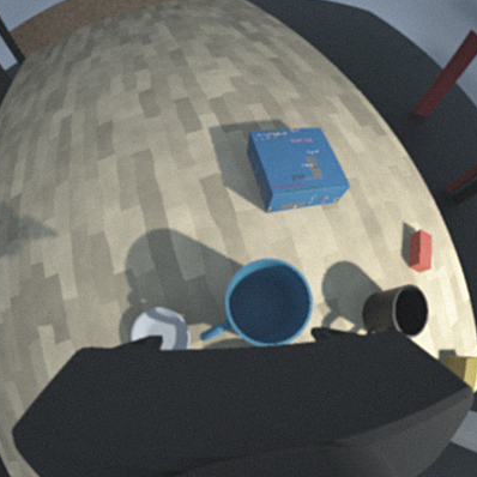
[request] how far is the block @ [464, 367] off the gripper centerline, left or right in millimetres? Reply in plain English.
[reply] My estimate is 391 mm right.
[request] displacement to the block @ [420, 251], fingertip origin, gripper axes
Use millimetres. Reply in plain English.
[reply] About 316 mm right, 27 mm up and 176 mm forward.
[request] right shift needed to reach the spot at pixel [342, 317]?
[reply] yep
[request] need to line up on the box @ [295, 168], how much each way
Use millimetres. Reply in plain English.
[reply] You'd go 97 mm right and 131 mm up.
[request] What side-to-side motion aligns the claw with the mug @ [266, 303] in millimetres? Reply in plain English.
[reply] Should be 54 mm right.
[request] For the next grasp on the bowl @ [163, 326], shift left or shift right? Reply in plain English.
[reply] Hmm, left.
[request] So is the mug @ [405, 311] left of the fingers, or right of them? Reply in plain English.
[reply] The answer is right.
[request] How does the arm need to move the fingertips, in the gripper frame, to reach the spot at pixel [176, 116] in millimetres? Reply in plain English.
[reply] Travel 86 mm left, 258 mm up and 334 mm forward.
